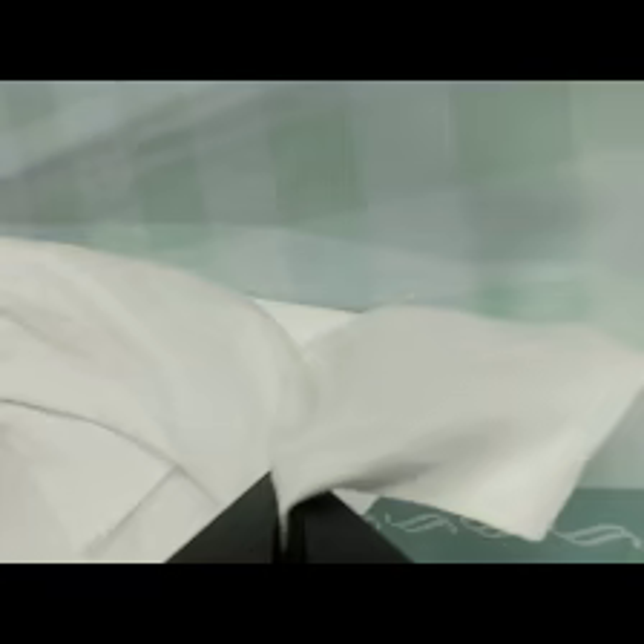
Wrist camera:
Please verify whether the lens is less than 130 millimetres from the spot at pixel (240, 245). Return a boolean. False
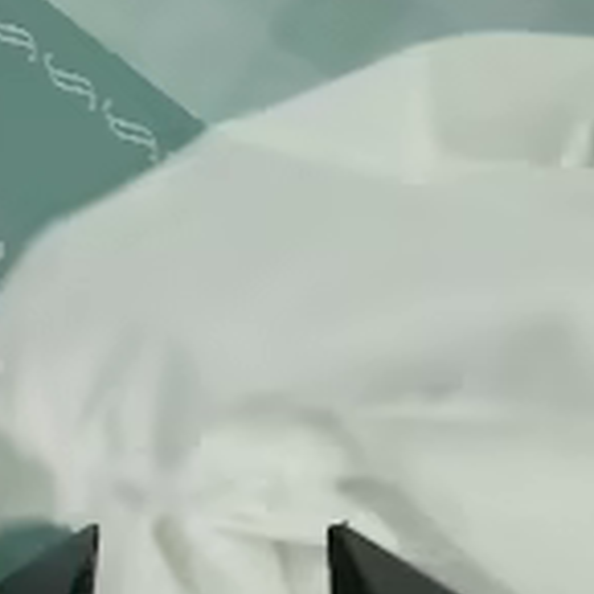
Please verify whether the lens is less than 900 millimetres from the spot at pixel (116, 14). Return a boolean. True
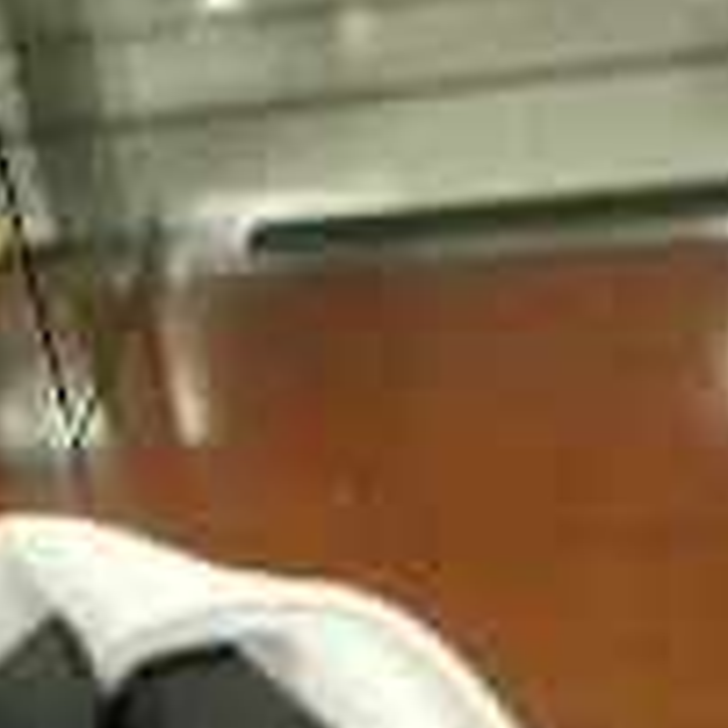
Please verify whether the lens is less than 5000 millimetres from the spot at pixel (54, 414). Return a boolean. True
